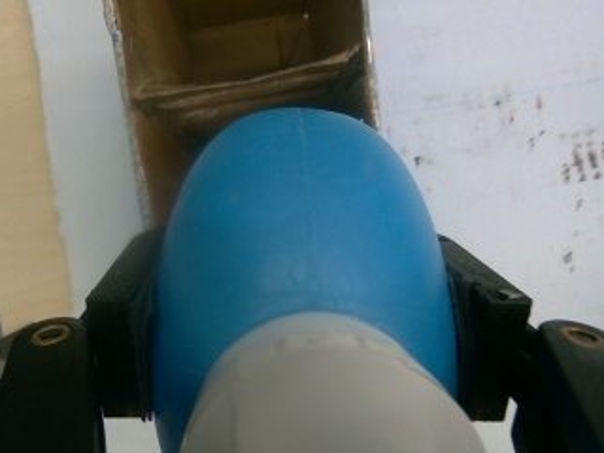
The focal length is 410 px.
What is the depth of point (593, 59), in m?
0.317
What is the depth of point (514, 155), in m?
0.325
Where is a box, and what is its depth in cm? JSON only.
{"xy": [221, 61], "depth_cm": 32.8}
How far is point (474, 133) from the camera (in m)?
0.326
